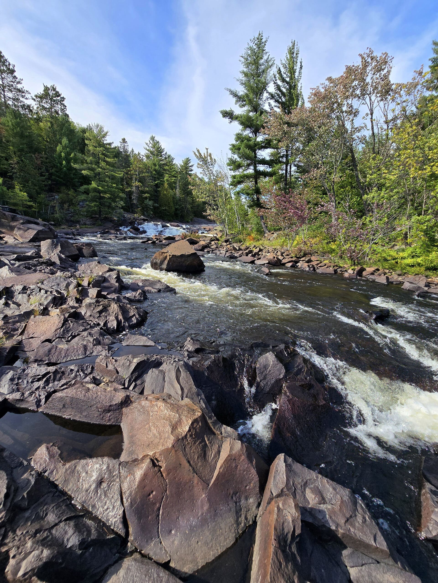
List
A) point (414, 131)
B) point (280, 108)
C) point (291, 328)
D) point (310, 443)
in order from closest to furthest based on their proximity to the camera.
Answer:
1. point (310, 443)
2. point (291, 328)
3. point (414, 131)
4. point (280, 108)

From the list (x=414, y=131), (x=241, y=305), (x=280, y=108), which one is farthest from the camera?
(x=280, y=108)

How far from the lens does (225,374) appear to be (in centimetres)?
429

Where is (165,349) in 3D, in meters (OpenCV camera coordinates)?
(-1.15, 1.25, 5.09)

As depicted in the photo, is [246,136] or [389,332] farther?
[246,136]

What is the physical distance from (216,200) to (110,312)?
70.3 feet

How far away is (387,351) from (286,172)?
22224 millimetres

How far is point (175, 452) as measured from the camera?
244 centimetres

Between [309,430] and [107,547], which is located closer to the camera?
[107,547]

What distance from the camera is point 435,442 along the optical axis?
3426 millimetres

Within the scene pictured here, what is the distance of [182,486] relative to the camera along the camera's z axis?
2.32 m

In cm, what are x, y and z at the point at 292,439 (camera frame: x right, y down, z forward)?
(103, 208, 333)

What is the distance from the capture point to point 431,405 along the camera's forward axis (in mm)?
4113

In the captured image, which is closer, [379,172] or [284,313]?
[284,313]

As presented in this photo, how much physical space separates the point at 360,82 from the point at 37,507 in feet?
68.1

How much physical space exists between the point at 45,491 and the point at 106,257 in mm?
13698

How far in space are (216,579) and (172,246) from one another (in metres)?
12.3

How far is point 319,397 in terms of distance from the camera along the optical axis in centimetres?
396

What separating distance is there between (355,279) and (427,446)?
1007 cm

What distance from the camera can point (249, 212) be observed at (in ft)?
85.4

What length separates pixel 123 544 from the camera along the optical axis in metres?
2.05

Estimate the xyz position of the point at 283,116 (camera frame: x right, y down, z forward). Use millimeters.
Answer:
(4848, -13189, 17938)

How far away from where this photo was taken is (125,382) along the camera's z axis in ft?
12.3
